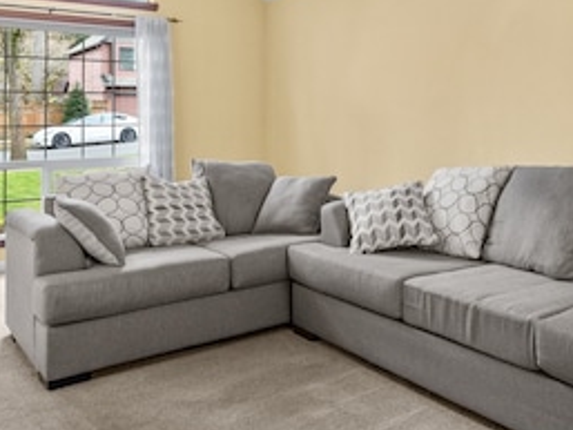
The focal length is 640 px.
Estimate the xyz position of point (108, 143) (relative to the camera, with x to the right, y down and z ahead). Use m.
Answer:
(-1.54, -0.64, 5.66)

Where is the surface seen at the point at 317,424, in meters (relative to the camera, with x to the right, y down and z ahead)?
(0.12, 0.77, 2.50)

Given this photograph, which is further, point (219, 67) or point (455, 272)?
point (219, 67)

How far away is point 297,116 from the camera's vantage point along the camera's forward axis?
5.83 m

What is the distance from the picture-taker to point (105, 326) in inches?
118

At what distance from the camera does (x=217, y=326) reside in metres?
3.32

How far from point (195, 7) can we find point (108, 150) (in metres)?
1.50

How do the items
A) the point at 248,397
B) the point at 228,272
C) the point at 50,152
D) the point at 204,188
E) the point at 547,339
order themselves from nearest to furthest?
1. the point at 547,339
2. the point at 248,397
3. the point at 228,272
4. the point at 204,188
5. the point at 50,152

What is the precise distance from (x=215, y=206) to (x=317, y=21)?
236cm

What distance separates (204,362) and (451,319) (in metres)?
1.24

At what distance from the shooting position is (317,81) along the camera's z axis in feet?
18.2

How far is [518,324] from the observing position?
88.4 inches

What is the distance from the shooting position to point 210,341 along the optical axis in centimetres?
334

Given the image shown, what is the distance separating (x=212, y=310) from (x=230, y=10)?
3600mm

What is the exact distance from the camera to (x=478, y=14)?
13.3 feet

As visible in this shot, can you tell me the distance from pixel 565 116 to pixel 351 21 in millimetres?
2110

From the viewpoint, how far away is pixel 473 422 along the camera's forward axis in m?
2.48

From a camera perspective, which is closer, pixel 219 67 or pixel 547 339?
pixel 547 339

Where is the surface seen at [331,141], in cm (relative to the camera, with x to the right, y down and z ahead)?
(39, -64, 547)

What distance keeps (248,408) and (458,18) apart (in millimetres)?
2911

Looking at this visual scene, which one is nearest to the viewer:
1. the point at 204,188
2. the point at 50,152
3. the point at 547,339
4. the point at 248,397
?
the point at 547,339

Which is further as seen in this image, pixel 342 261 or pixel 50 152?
pixel 50 152

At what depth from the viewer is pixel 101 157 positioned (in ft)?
18.4
